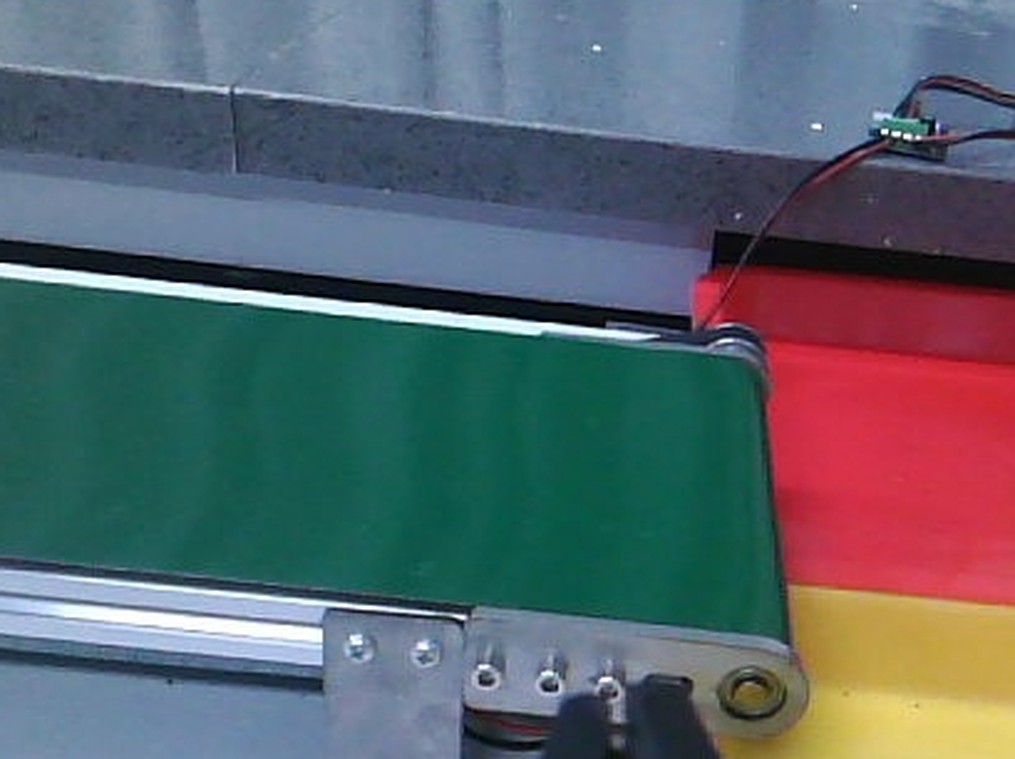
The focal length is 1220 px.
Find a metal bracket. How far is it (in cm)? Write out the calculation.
Position in the image: (390, 665)
Endpoints: (328, 720), (460, 720)
Span in the image = 460 - 328 = 132 px
Actual span ≈ 3.3 cm
Depth = focal length · actual span / span in the image = 1220 · 3.3 / 132 = 30.5 cm
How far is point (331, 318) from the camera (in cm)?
41.3
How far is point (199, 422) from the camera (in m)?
0.348
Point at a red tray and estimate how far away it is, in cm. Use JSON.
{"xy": [986, 445], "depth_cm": 51.8}
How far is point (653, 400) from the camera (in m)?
0.383
